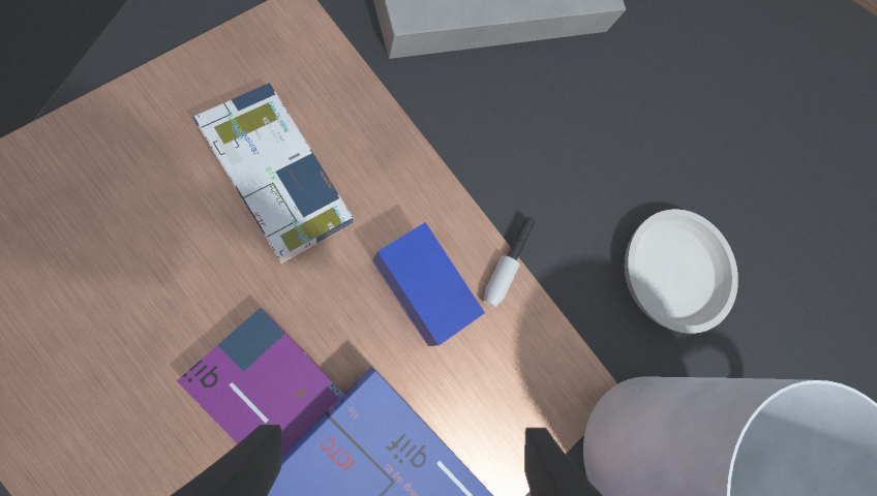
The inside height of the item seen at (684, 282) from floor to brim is 1 cm.
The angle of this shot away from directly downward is 17 deg.
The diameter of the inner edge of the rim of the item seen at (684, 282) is 7 cm.
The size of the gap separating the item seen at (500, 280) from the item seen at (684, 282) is 6 cm.
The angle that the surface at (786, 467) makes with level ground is 88 deg.
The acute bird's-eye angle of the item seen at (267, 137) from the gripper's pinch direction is 57 deg.
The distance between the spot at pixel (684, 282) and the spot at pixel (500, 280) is 13 cm.
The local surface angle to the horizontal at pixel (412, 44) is 90 deg.
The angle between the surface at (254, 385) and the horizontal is 0 deg.
